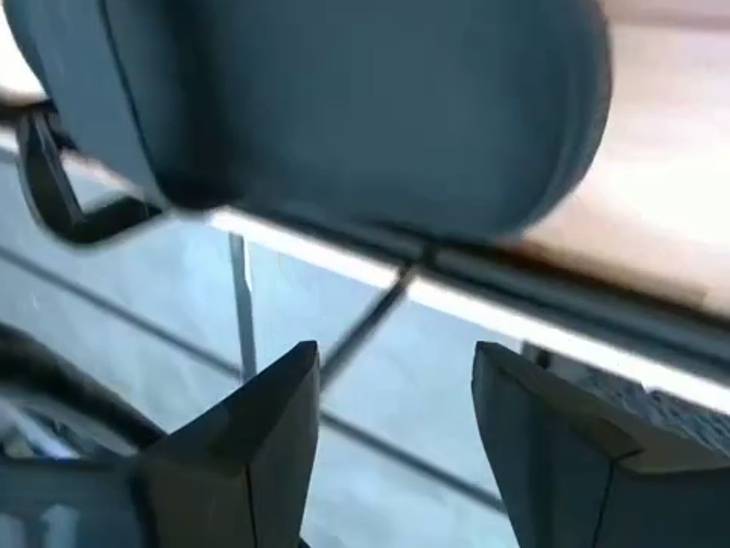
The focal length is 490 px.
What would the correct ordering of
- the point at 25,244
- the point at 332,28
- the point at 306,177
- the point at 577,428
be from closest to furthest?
the point at 577,428 < the point at 332,28 < the point at 306,177 < the point at 25,244

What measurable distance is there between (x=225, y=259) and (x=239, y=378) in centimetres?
58.8

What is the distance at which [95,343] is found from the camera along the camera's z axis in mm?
2521

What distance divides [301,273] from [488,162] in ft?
4.816

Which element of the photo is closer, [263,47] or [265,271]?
[263,47]

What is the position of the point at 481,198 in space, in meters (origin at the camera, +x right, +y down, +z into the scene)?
(0.030, -0.019, 0.127)

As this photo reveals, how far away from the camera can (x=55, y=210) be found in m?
0.339

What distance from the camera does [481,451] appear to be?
1.572 metres

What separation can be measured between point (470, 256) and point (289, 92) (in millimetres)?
110

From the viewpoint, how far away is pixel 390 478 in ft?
6.197

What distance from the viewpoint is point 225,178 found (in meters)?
0.169

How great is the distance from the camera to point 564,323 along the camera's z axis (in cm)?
20.4

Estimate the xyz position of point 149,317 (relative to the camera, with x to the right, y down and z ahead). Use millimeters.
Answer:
(-948, 191, 2137)

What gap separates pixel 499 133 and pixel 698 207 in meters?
0.104

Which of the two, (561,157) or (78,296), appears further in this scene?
(78,296)

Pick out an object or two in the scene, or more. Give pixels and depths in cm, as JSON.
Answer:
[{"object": "black slide", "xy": [350, 105], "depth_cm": 13.5}]

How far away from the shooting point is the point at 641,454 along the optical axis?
2.34 inches

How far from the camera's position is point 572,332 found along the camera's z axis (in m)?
0.203
